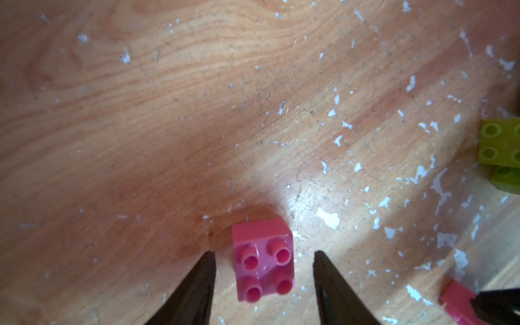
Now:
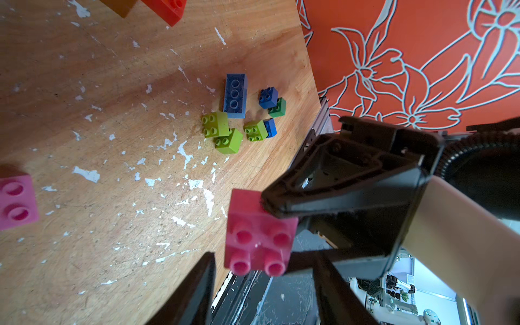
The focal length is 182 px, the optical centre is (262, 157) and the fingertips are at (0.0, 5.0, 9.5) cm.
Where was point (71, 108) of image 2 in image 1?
[323, 129]
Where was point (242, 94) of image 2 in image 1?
out of view
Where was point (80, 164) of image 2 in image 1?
[323, 205]
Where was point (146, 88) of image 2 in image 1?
[408, 82]
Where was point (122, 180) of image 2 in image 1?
[360, 229]
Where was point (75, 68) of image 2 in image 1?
[333, 69]
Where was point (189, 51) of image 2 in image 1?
out of view
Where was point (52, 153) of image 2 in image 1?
[301, 190]
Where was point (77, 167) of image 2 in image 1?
[319, 209]
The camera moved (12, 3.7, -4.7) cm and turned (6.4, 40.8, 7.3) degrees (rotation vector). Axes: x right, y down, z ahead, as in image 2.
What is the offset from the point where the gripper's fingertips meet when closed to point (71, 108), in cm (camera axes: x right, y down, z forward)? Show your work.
Match in image 1: (323, 129)
Lens distortion: small
With the camera's turn undone = (323, 129) rotated by (-6.4, -40.8, -7.3) degrees = (185, 151)
Disparity in x = 185 - 71 = 114 px
Pixels from centre = 185 - 262 = -77 px
Depth = (focal length * move right - pixels from centre * move ahead) / disparity = (182 * 12 - (-77) * (-4.7)) / 114 = (2184 - 361.9) / 114 = 1822.1 / 114 = 16.0 cm
Right of the camera ~ -16.8 cm
Down from the camera ~ -4.0 cm
From the fingertips = (right, down, depth) - fingertips = (-16.8, -4.0, 16.0) - (0.0, 5.0, 9.5) = (-16.8, -9.0, 6.5) cm
Is that point where the fingertips would close? no
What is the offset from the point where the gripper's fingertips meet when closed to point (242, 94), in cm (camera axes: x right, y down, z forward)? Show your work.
Match in image 1: out of view, so can't triangulate
Estimated depth ~ 28.9 cm
Right of the camera ~ -3.3 cm
Down from the camera ~ -9.4 cm
From the fingertips = (right, down, depth) - fingertips = (-3.3, -9.4, 28.9) - (0.0, 5.0, 9.5) = (-3.3, -14.4, 19.4) cm
Is that point where the fingertips would close? no
